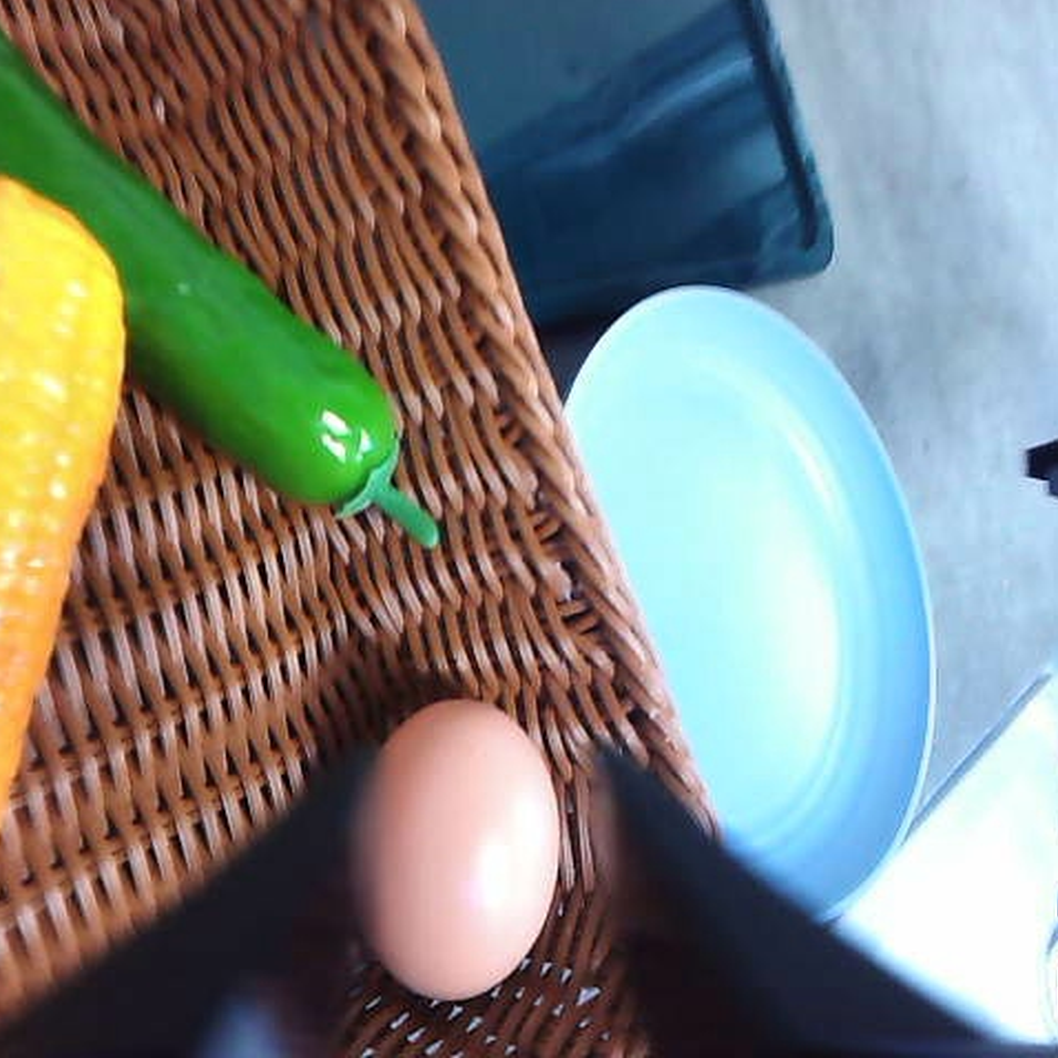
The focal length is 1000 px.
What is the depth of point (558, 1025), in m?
0.210
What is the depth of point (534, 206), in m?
0.316
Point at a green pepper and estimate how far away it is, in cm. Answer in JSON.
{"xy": [220, 350], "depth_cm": 19.6}
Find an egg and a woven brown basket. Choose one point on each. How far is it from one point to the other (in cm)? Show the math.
Egg: at (457, 826), depth ≈ 19.9 cm
Woven brown basket: at (251, 636), depth ≈ 22.2 cm
Gap across the image ≈ 5.8 cm
Depth gap = 22.2 - 19.9 = 2.3 cm
Total distance = sqrt(gap across the image^2 + depth gap^2) = sqrt(5.8^2 + 2.3^2) = 6.2 cm
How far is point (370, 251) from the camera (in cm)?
22.2
